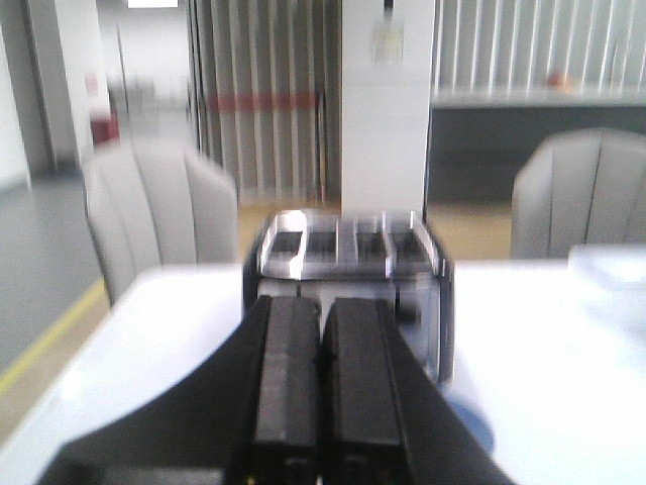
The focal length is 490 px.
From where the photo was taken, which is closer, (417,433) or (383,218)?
(417,433)

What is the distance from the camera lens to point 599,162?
1726 millimetres

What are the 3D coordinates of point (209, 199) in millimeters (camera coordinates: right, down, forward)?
(-398, -71, 1721)

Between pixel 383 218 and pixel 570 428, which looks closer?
pixel 570 428

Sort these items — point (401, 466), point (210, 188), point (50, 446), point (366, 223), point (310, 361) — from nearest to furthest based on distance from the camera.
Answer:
point (401, 466)
point (310, 361)
point (50, 446)
point (366, 223)
point (210, 188)

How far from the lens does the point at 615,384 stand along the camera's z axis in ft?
2.145

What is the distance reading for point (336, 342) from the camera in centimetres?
9.4

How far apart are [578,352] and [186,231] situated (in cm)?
131.2

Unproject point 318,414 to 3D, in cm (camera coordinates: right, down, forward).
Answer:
(-0.1, 3.0, 7.7)

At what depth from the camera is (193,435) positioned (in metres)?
0.065

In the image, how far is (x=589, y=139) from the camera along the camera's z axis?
68.50 inches

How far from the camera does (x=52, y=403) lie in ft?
2.038

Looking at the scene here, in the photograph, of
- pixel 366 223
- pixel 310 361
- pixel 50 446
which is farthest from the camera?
pixel 366 223

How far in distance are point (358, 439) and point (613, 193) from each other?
1890 mm

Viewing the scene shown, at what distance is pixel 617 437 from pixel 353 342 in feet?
2.014

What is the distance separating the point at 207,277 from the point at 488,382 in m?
0.566

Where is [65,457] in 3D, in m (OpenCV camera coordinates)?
(-0.031, 0.028, 0.060)

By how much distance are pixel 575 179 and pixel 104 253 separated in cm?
156.0

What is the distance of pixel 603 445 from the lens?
553 mm

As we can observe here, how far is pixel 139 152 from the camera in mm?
1601

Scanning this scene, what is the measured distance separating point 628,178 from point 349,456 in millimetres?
1879

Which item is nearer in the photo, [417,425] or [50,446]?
[417,425]

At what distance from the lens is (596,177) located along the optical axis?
1734mm
